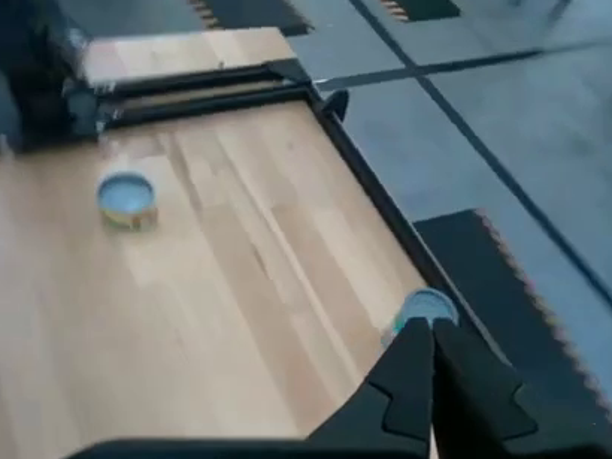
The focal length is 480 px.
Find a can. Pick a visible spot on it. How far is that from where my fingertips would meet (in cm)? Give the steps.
Where the fingertips would meet: at (427, 339), depth ≈ 10.9 cm
Can: at (127, 192), depth ≈ 57.8 cm
Forward = object depth − fingertip depth = 57.8 − 10.9 = 46.9 cm
Right of the fingertips ≈ -31.5 cm
Down from the fingertips ≈ -9.7 cm
Total distance = √(forward² + right² + down²) = √(46.9² + (-31.5)² + (-9.7)²) = 57.3 cm
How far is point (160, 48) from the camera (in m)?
0.770
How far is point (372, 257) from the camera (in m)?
0.664
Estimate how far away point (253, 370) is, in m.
0.535
